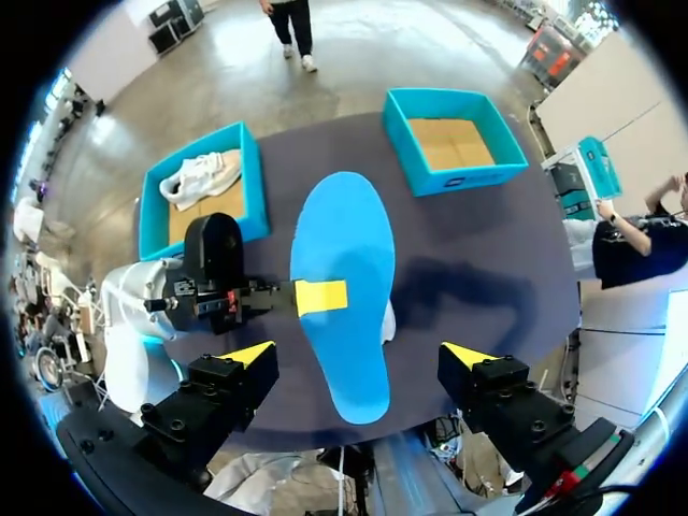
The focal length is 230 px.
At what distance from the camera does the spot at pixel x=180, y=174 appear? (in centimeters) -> About 46.3 centimeters
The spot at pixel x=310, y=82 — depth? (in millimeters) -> About 1530 millimeters
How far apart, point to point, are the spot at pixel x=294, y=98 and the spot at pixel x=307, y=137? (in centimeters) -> About 142.1 centimeters
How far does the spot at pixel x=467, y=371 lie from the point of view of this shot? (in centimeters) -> About 7.9 centimeters
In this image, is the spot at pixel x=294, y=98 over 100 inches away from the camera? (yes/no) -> No
